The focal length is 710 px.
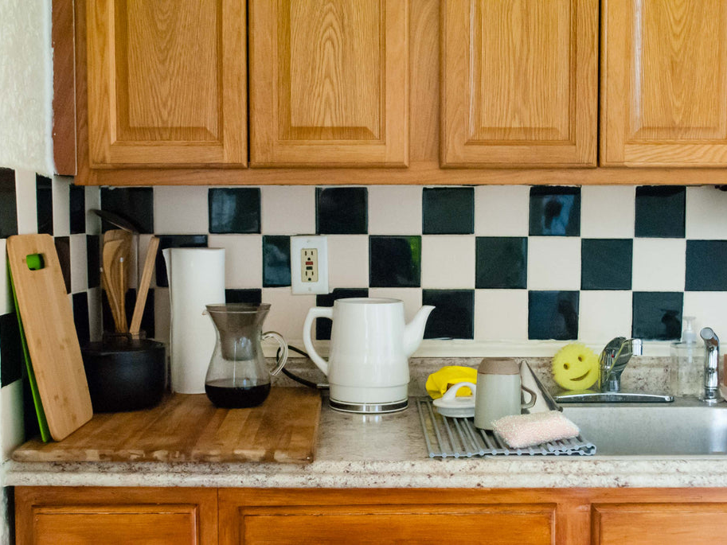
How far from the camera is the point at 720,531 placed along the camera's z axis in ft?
4.36

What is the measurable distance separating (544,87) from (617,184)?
36cm

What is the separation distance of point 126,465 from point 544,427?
0.79 metres

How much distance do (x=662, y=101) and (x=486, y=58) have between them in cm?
39

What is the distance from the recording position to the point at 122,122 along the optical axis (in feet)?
5.09

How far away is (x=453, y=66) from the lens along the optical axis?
1.53 metres

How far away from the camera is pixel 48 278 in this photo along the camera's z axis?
146 cm

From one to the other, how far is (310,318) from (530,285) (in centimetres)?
62

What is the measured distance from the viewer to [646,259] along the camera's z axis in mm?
1881

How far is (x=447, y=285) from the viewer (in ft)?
6.21

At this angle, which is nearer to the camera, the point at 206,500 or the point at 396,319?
the point at 206,500

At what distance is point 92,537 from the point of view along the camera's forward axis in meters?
1.33

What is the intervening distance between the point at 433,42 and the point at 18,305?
101 cm

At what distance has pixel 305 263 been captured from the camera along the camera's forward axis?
189 centimetres

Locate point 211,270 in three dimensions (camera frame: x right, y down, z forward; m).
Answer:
(-0.38, -0.01, 1.77)

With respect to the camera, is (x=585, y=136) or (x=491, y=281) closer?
(x=585, y=136)

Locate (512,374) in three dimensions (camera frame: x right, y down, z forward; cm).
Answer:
(30, 21, 144)

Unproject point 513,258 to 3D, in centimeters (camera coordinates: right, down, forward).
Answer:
(40, -4, 189)

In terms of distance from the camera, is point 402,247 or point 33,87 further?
point 402,247

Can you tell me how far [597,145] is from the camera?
1536mm

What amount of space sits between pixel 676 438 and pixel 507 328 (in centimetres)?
49
